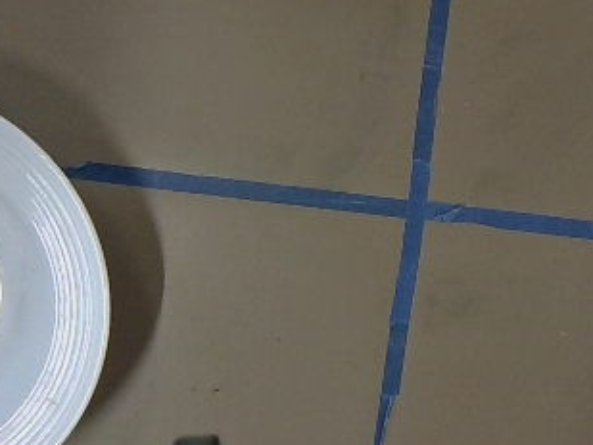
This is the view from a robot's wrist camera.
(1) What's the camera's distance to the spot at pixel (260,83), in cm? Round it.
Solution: 47 centimeters
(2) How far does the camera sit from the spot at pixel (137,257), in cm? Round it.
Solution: 50 centimeters
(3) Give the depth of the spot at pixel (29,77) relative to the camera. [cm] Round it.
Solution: 49 centimeters
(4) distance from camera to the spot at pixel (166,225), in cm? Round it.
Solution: 49 centimeters
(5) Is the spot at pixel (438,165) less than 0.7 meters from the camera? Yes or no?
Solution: Yes
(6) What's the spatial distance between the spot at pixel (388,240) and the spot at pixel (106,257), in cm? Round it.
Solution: 15 centimeters
